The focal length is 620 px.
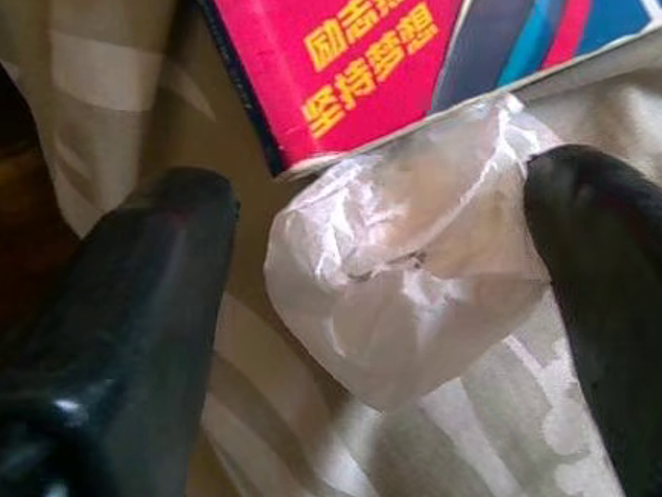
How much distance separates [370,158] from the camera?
0.105m

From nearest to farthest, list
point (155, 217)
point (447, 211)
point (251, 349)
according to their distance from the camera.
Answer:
point (155, 217)
point (447, 211)
point (251, 349)

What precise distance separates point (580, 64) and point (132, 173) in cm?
8.6

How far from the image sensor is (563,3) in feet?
0.317

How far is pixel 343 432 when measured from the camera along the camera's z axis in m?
0.128

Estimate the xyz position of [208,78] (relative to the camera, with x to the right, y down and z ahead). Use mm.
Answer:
(-22, -30, 110)

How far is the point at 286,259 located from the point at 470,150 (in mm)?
37

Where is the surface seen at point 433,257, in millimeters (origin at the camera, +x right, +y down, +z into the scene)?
(18, 2, 105)

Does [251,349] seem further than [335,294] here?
Yes

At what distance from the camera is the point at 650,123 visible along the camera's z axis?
0.358 feet

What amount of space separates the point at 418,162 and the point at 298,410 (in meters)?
0.060

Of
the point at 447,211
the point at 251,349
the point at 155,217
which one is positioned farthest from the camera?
the point at 251,349

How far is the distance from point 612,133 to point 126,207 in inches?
3.33

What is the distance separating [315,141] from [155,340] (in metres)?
0.045

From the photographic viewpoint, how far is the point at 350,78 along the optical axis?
0.096 metres

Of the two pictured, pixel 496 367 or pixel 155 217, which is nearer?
pixel 155 217

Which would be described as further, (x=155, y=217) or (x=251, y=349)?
(x=251, y=349)

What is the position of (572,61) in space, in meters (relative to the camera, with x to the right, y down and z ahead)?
(0.040, -0.031, 0.097)

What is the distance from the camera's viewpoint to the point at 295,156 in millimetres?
96

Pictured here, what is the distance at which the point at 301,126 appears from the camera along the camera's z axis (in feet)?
0.315

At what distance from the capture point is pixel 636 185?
7.9 centimetres

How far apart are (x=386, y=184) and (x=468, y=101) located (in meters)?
0.020

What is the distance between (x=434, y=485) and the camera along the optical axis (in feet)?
0.412
